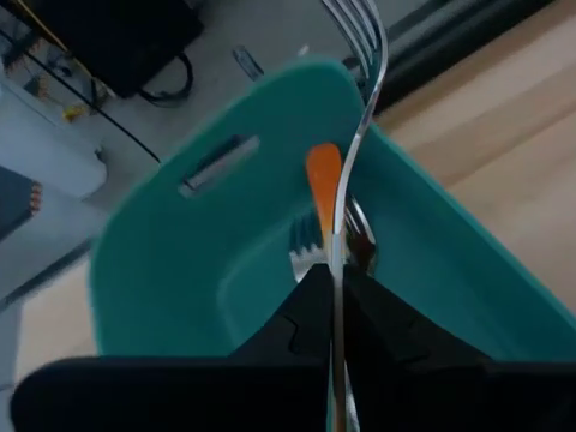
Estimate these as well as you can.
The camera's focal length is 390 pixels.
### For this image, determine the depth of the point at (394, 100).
around 23.1 cm

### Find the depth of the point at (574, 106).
around 18.2 cm

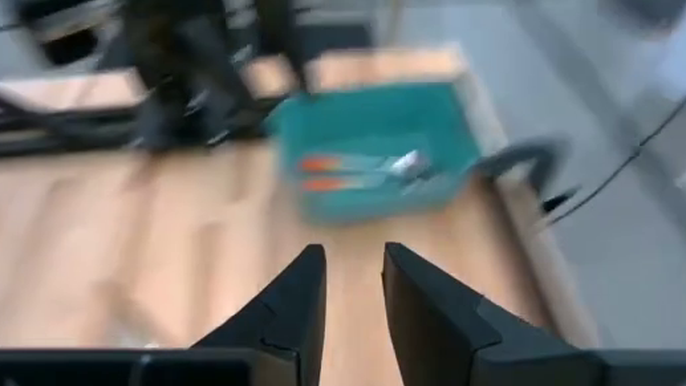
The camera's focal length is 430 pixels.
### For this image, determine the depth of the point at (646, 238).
around 145.3 cm

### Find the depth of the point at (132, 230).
around 46.8 cm

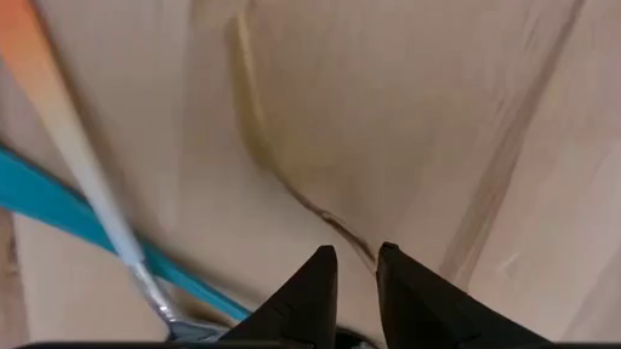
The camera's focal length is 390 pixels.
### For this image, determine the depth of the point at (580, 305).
around 12.6 cm

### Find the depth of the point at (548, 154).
around 10.6 cm

